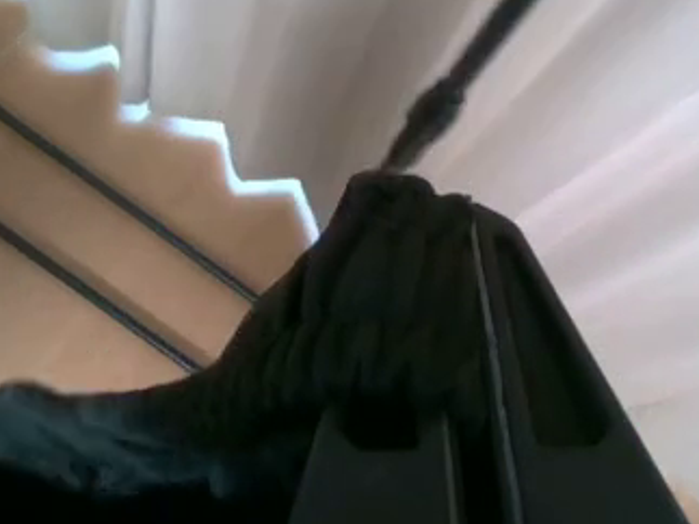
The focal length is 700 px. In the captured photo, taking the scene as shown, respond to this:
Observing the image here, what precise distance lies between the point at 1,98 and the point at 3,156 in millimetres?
108

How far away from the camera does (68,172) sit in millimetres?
1194

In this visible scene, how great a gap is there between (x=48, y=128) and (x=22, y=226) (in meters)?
0.179

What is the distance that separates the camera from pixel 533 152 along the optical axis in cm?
91.1

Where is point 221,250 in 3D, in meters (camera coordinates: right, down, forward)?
(-0.217, -0.020, 1.227)

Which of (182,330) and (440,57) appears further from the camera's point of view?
(182,330)

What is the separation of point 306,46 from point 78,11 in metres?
0.429

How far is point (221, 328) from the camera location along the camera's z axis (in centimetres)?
118.8

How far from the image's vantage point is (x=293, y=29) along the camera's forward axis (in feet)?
3.207

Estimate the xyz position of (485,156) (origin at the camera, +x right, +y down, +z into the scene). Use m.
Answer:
(0.192, -0.146, 0.970)

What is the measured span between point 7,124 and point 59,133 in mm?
79

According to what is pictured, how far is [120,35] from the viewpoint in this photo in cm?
117.5

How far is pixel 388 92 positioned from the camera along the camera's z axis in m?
0.993

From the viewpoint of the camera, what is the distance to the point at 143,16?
44.78 inches

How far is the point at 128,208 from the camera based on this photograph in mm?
1198

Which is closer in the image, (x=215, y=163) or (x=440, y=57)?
(x=440, y=57)

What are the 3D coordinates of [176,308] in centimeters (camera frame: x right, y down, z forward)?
(-28.2, 7.7, 117.2)

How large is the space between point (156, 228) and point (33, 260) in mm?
195

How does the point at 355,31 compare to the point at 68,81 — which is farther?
the point at 68,81

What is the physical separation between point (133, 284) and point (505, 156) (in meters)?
0.632

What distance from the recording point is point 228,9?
3.308 ft
